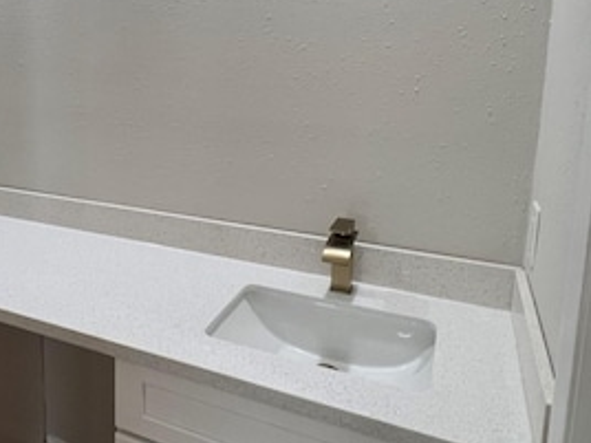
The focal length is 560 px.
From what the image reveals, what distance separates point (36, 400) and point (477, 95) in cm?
170

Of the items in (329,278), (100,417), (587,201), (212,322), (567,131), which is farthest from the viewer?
(100,417)

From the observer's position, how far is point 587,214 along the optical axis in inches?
29.9

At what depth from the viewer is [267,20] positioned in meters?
1.42

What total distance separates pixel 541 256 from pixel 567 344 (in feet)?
1.27

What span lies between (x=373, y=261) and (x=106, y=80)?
2.93 ft

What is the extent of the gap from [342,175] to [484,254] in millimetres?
350

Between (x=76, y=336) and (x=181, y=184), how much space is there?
1.95 ft

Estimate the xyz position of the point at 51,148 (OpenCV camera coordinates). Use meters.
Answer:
(-0.79, -0.23, 1.68)

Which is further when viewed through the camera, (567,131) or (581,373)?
(567,131)

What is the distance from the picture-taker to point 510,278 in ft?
4.72

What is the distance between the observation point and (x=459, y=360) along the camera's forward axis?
123 cm

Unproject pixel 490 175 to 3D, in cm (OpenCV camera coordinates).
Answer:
(40, -12, 140)

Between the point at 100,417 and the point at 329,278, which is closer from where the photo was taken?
the point at 329,278

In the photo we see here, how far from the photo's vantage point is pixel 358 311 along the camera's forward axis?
1405mm

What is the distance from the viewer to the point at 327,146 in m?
1.47

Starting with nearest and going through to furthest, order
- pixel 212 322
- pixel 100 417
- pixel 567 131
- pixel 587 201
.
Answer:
1. pixel 587 201
2. pixel 567 131
3. pixel 212 322
4. pixel 100 417

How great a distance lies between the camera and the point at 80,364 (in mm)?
1885

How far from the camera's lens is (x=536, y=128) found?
1.34 m

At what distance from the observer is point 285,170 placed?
1.51 m

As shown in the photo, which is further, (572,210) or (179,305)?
(179,305)

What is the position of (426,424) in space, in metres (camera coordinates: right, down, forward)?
(0.18, 0.30, 1.01)

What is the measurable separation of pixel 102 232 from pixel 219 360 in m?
0.78
